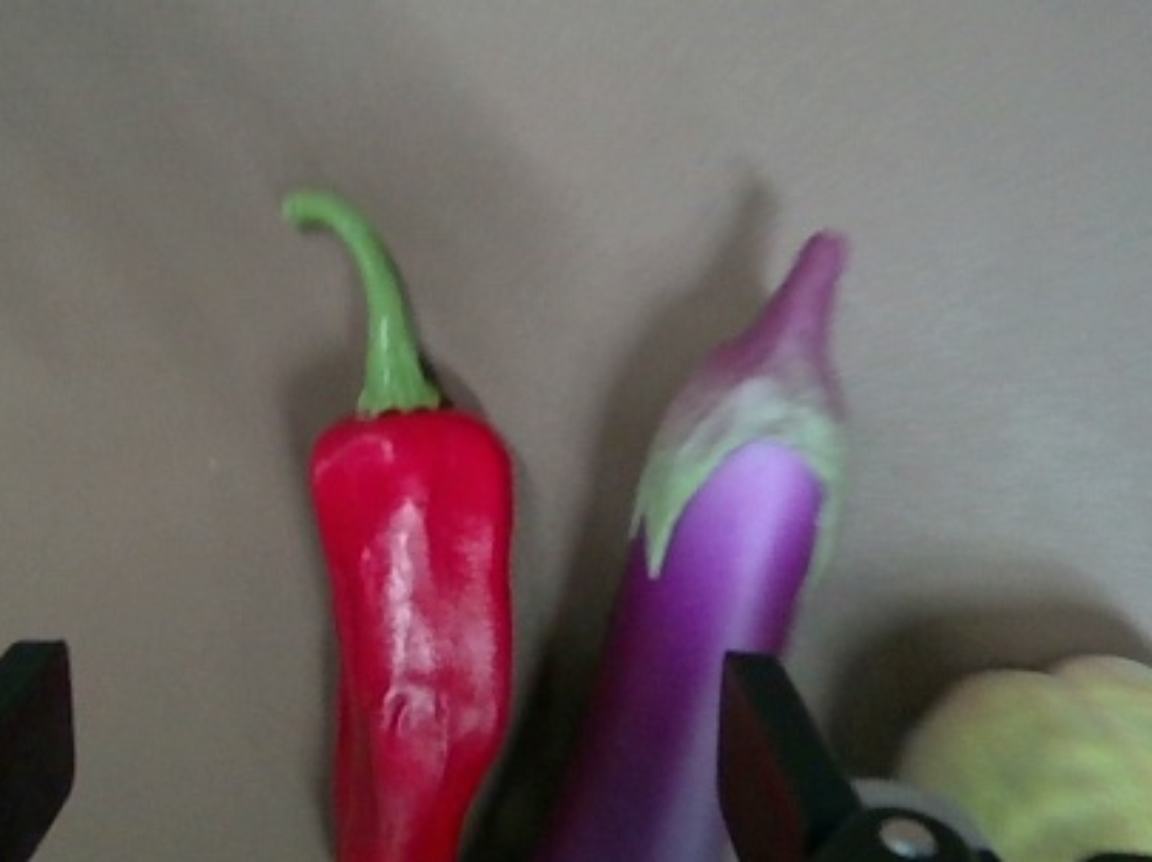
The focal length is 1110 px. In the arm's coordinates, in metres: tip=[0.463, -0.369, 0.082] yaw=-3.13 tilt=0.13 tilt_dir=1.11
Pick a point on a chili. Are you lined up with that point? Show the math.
Chili: pixel (411, 627)
Where the gripper would land: (428, 566)
Gap right in the image ≈ -0.003 m
Gap up in the image ≈ -0.012 m
Image right, in the arm's axes = (cos(yaw), sin(yaw)) = (cos(-3.13), sin(-3.13)) = (-1.000, -0.012)
Image up, in the arm's axes = (-sin(yaw), cos(yaw)) = (0.012, -1.000)
Move = gap right · image right + gap up · image up = -0.003 · (-1.000, -0.012) + (-0.012) · (0.012, -1.000) = (0.003, 0.012) m
Goal = tip + move = (0.463, -0.369) + (0.003, 0.012) = (0.466, -0.357) m
Length of the move = √(0.003² + 0.012²) = 0.012 m
Lined up (within 0.02 m)? 0.012 < 0.02, so yes
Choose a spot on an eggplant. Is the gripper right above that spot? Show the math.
Eggplant: pixel (715, 598)
Where the gripper would land: (428, 566)
Gap right in the image ≈ 0.055 m
Gap up in the image ≈ -0.005 m
Image right, in the arm's axes = (cos(yaw), sin(yaw)) = (cos(-3.13), sin(-3.13)) = (-1.000, -0.012)
Image up, in the arm's axes = (-sin(yaw), cos(yaw)) = (0.012, -1.000)
Move = gap right · image right + gap up · image up = 0.055 · (-1.000, -0.012) + (-0.005) · (0.012, -1.000) = (-0.055, 0.004) m
Goal = tip + move = (0.463, -0.369) + (-0.055, 0.004) = (0.408, -0.365) m
Length of the move = √((-0.055)² + 0.004²) = 0.055 m
Lined up (within 0.02 m)? 0.055 ≥ 0.02, so no
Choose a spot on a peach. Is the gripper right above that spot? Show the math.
Peach: pixel (1113, 769)
Where the gripper would land: (428, 566)
Gap right in the image ≈ 0.133 m
Gap up in the image ≈ -0.041 m
Image right, in the arm's axes = (cos(yaw), sin(yaw)) = (cos(-3.13), sin(-3.13)) = (-1.000, -0.012)
Image up, in the arm's axes = (-sin(yaw), cos(yaw)) = (0.012, -1.000)
Move = gap right · image right + gap up · image up = 0.133 · (-1.000, -0.012) + (-0.041) · (0.012, -1.000) = (-0.133, 0.039) m
Goal = tip + move = (0.463, -0.369) + (-0.133, 0.039) = (0.330, -0.330) m
Length of the move = √((-0.133)² + 0.039²) = 0.139 m
Lined up (within 0.02 m)? 0.139 ≥ 0.02, so no
